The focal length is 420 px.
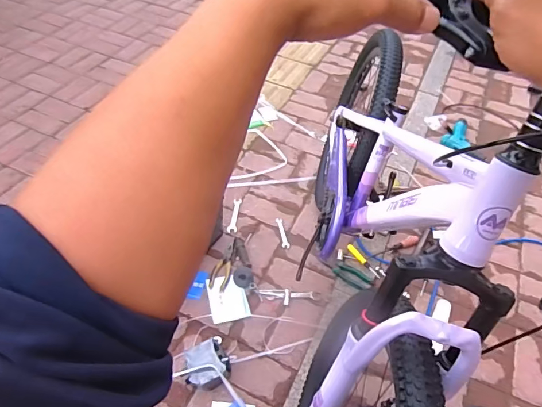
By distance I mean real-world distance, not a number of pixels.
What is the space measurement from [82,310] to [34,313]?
1.8 centimetres

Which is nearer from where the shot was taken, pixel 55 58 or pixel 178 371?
pixel 178 371

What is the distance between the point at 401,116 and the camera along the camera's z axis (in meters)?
0.886

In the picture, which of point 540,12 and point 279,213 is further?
point 279,213

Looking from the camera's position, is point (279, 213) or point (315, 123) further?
point (315, 123)

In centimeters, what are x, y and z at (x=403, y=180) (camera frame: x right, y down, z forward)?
(49.3, -8.7, 156.1)

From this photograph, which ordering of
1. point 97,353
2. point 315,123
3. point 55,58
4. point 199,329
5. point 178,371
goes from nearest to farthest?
point 97,353 → point 178,371 → point 199,329 → point 315,123 → point 55,58

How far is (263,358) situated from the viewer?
1.053 m

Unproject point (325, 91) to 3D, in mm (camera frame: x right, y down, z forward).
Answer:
(254, -517, 1941)

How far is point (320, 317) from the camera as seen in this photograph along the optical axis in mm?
1171

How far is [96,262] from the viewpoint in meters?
0.184

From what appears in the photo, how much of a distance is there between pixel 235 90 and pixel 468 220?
37.7cm

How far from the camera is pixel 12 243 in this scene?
0.182 metres

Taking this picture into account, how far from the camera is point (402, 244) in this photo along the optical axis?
131.4 cm

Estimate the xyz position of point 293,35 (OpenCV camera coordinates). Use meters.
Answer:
(0.014, -0.101, 0.254)

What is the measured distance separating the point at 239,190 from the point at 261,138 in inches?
11.05

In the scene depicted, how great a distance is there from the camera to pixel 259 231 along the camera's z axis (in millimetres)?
1339

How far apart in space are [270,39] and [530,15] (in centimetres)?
14.9

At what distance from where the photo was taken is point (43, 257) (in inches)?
7.06

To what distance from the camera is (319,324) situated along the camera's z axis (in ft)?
3.799

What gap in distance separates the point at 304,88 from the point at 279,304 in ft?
3.675

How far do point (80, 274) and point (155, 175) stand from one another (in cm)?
5.6

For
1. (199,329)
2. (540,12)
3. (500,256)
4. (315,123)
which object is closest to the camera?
(540,12)
